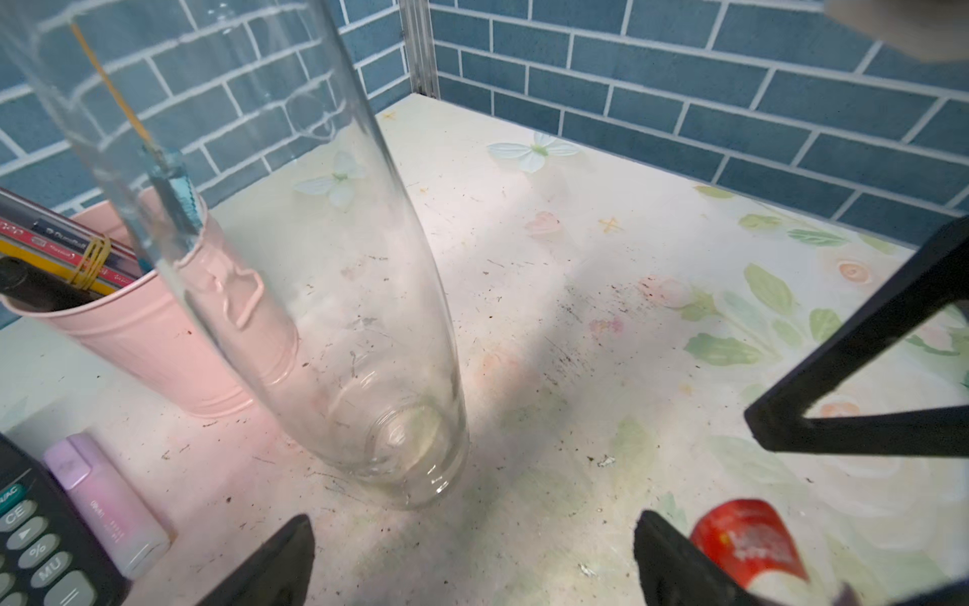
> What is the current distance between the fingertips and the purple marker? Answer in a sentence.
The purple marker is 26.6 cm away.
